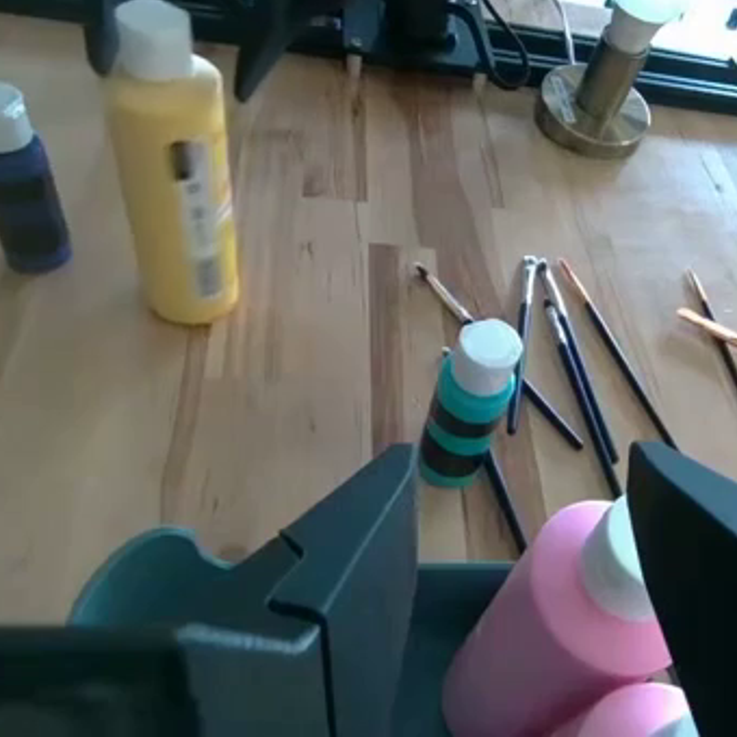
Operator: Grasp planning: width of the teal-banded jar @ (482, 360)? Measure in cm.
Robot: It's about 3.3 centimetres across.
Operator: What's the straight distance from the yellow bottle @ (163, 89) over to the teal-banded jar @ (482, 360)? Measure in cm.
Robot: About 17.3 centimetres, straight-line.
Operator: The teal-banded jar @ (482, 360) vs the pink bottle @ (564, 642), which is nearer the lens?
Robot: That would be the pink bottle.
